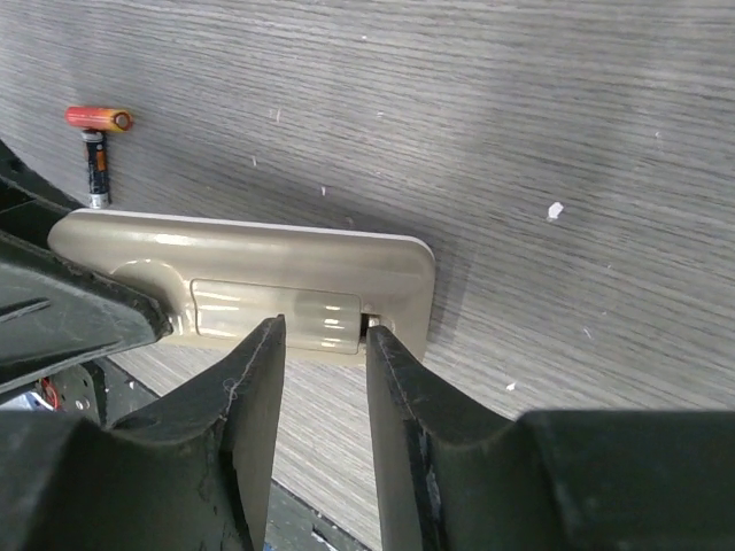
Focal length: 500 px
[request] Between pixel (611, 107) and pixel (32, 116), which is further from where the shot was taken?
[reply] Pixel (32, 116)
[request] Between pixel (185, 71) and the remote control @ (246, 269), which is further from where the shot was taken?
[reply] Pixel (185, 71)
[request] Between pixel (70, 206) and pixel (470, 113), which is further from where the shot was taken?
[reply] Pixel (70, 206)
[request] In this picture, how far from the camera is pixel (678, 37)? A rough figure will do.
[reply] About 116 millimeters
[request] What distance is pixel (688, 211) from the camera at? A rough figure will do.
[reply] About 127 millimeters
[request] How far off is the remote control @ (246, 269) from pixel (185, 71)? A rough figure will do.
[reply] About 100 millimeters
